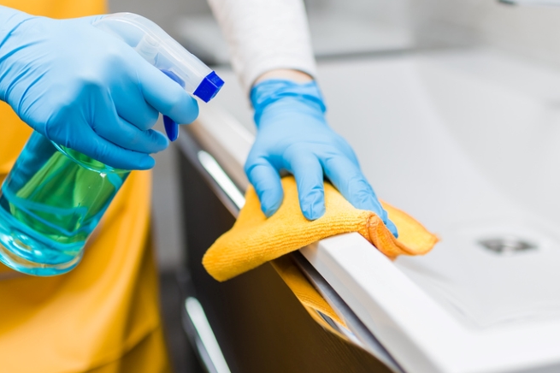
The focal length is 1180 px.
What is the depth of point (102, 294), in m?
1.014
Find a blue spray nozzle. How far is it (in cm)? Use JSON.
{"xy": [164, 57], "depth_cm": 76.3}
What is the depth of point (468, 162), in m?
1.244
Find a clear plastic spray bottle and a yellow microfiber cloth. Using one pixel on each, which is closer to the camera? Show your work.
Clear plastic spray bottle: at (74, 178), depth ≈ 87.4 cm
Yellow microfiber cloth: at (305, 232), depth ≈ 75.2 cm
Comparison: 75.2 < 87.4
Closer to the camera: yellow microfiber cloth
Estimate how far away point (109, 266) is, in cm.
102.3
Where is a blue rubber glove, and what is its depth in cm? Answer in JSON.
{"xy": [56, 79], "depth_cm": 73.1}
